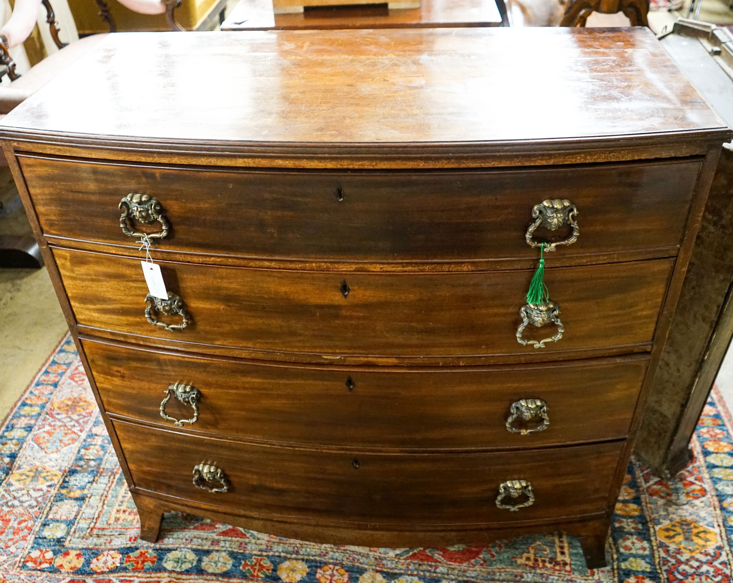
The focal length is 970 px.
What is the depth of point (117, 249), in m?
1.52
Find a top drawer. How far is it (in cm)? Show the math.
Location: (367, 210)
Opposite edges: (34, 200), (685, 215)
Apparent size = sqrt((685 - 34)**2 + (215 - 200)**2) = 651 px
Physical size ~ 96.1 cm
Depth = focal length * physical size / apparent size = 970 * 96.1 / 651 = 143.2 cm
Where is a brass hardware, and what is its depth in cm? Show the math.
Location: (553, 221)
Opposite edges: (526, 239), (575, 206)
Apparent size = sqrt((575 - 526)**2 + (239 - 206)**2) = 59 px
Physical size ~ 8.5 cm
Depth = focal length * physical size / apparent size = 970 * 8.5 / 59 = 139.7 cm
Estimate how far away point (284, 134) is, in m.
1.39
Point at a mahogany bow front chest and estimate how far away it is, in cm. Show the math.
Location: (369, 270)
Opposite edges: (46, 254), (677, 285)
Apparent size = sqrt((677 - 46)**2 + (285 - 254)**2) = 632 px
Physical size ~ 100.1 cm
Depth = focal length * physical size / apparent size = 970 * 100.1 / 632 = 153.6 cm
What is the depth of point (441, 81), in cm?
154.4
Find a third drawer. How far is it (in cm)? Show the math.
Location: (374, 400)
Opposite edges: (101, 391), (633, 408)
Apparent size = sqrt((633 - 101)**2 + (408 - 391)**2) = 532 px
Physical size ~ 90.5 cm
Depth = focal length * physical size / apparent size = 970 * 90.5 / 532 = 165.0 cm
